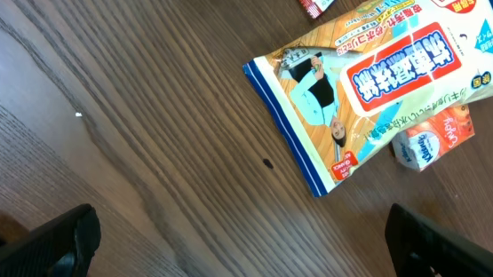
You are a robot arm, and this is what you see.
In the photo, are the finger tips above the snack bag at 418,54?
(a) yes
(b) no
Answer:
b
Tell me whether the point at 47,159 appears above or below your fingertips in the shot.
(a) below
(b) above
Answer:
b
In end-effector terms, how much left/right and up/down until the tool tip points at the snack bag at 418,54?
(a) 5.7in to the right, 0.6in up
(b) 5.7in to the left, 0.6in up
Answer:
a
